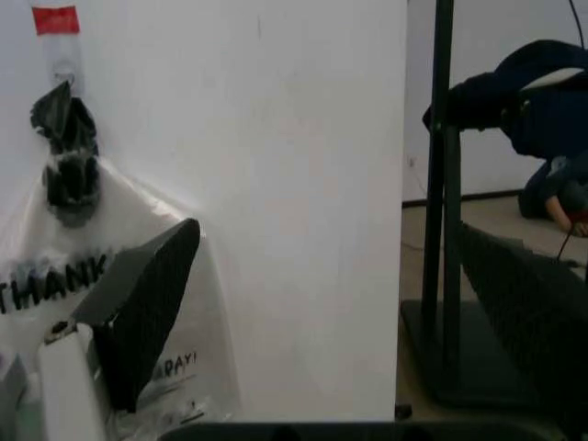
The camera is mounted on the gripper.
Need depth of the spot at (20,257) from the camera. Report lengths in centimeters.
37.8 centimeters.
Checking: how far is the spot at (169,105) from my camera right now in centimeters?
42.5 centimeters.
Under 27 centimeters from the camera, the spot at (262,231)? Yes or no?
No.
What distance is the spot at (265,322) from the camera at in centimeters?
50.6 centimeters.
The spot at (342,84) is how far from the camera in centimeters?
47.3 centimeters.
